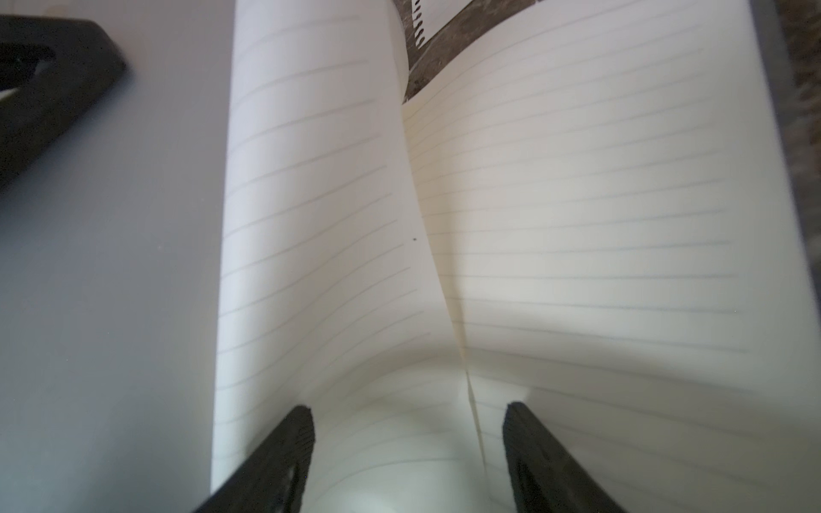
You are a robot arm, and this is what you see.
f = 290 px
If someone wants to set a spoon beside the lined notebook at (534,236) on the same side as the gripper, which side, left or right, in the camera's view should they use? left
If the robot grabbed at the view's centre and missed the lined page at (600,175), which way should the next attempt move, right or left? right
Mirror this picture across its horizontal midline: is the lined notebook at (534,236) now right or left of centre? right
